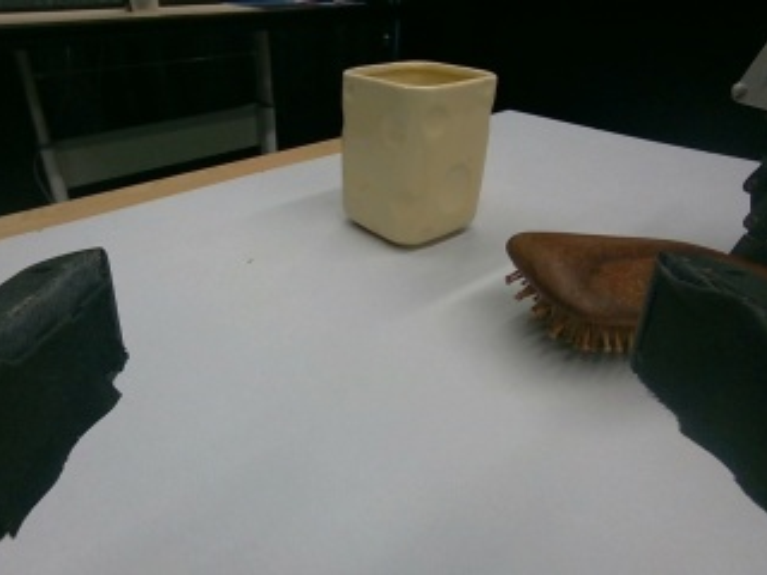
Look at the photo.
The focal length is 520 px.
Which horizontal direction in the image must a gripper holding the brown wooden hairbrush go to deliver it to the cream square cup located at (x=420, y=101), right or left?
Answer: left
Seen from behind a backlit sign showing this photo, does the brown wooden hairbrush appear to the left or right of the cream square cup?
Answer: left
